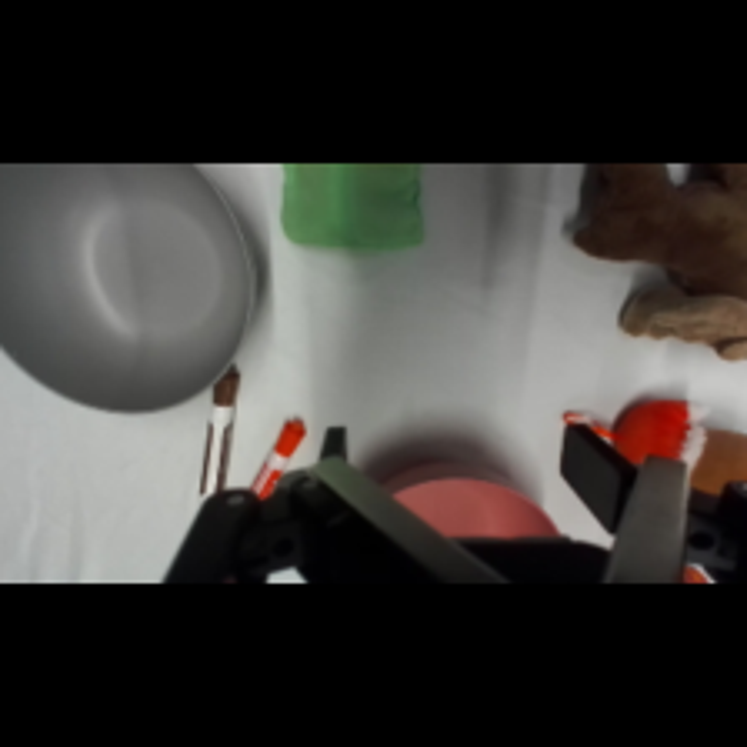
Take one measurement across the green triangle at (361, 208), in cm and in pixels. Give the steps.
Real size ≈ 9.2 cm
Opposite edges: (281, 208), (418, 208)
Apparent size = 418 - 281 = 137 px
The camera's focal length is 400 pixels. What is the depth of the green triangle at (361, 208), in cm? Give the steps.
Distance from the camera = focal length * real size / apparent size = 400 * 9.2 / 137 = 26.9 cm
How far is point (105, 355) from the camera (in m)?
0.30
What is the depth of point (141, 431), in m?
0.34
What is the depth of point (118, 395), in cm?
27.8
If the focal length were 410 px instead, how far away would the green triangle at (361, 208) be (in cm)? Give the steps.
Distance from the camera = focal length * real size / apparent size = 410 * 9.2 / 137 = 27.5 cm
